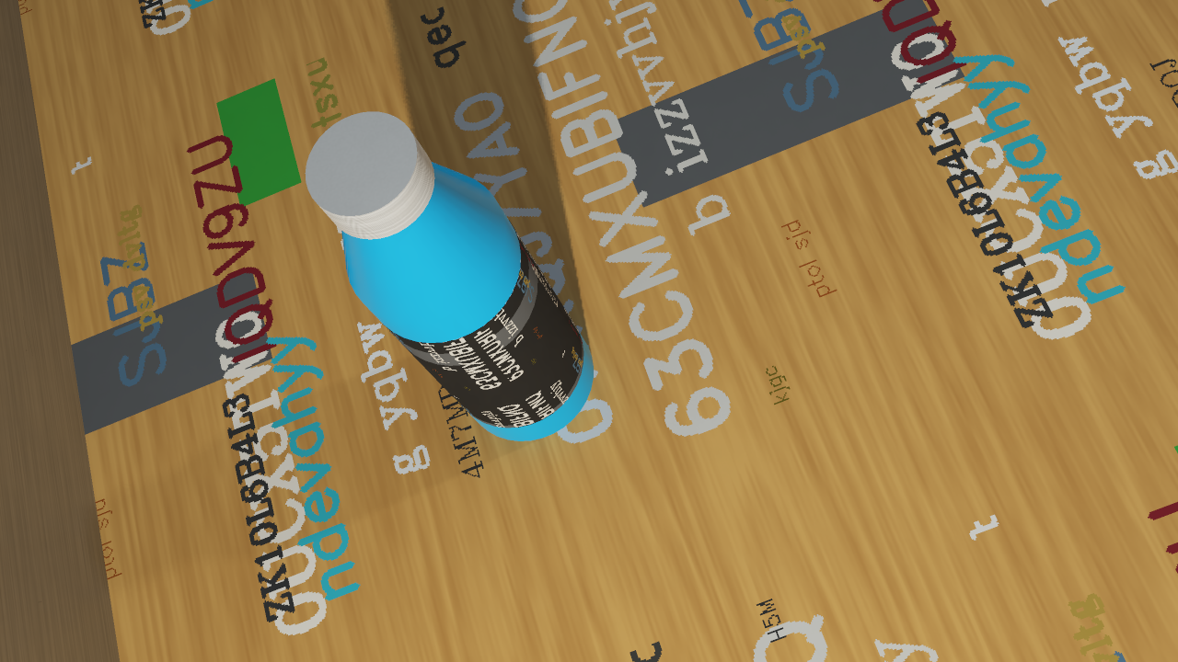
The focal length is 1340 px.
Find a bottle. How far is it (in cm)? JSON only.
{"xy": [450, 278], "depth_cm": 36.2}
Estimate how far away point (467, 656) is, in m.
0.442
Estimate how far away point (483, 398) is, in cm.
42.7
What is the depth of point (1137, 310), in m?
0.434
